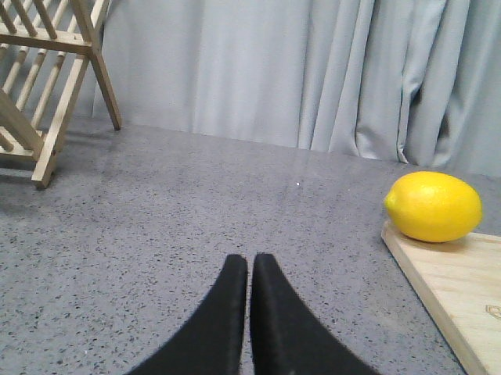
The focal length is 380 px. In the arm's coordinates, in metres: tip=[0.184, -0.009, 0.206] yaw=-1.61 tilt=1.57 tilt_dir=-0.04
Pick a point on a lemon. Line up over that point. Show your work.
Lemon: pixel (432, 206)
Spot straight below the gripper: below the picture
Error right in the picture: about 0.167 m
Error up in the picture: about 0.202 m
Picture right, in the arm's axes = (cos(yaw), sin(yaw)) = (cos(-1.61), sin(-1.61)) = (-0.039, -0.999)
Picture up, in the arm's axes = (-sin(yaw), cos(yaw)) = (0.999, -0.039)
Move = error right * picture right + error up * picture up = 0.167 * (-0.039, -0.999) + 0.202 * (0.999, -0.039) = (0.195, -0.175) m
Goal = tip + move = (0.184, -0.009) + (0.195, -0.175) = (0.379, -0.184) m
Length of the move = sqrt(0.195^2 + (-0.175)^2) = 0.262 m
Lined up before the move (within 0.02 m)? 0.262 >= 0.02, so no
